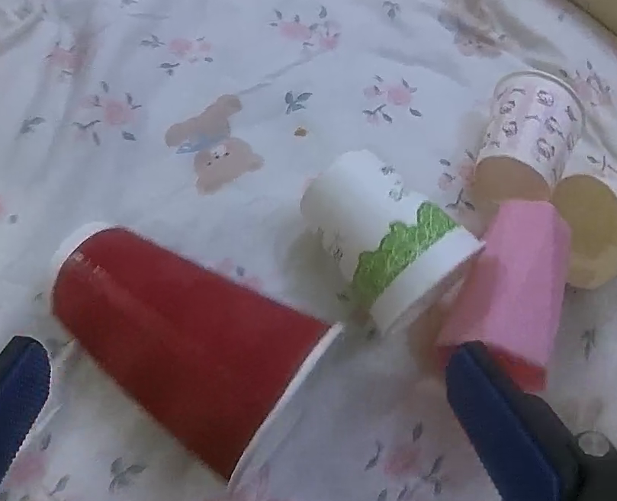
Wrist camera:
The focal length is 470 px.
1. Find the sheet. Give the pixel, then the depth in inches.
column 168, row 40, 12.0 in
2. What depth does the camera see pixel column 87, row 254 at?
Roughly 7.8 in
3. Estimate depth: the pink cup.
Roughly 8.6 in
